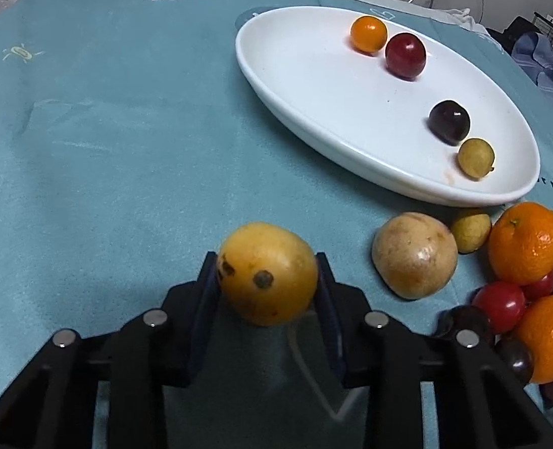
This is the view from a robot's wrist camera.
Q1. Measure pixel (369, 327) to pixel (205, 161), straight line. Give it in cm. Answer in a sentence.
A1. The segment joining pixel (369, 327) and pixel (205, 161) has a length of 11.7 centimetres.

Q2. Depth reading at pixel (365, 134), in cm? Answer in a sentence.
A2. The camera is separated from pixel (365, 134) by 18.7 centimetres.

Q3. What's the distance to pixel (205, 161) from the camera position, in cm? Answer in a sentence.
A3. The camera sees pixel (205, 161) at a depth of 15.7 centimetres.

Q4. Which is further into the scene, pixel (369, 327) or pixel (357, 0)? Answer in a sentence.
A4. Given pixel (369, 327) and pixel (357, 0), the farther one from the lens is pixel (357, 0).

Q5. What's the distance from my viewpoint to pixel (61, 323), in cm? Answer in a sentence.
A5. Measured from the camera, pixel (61, 323) is 9.7 centimetres away.

